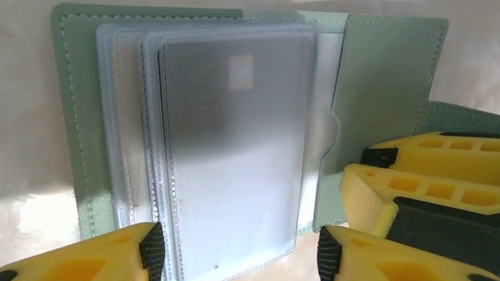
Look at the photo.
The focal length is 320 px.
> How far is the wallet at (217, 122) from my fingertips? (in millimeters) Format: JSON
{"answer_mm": 36}
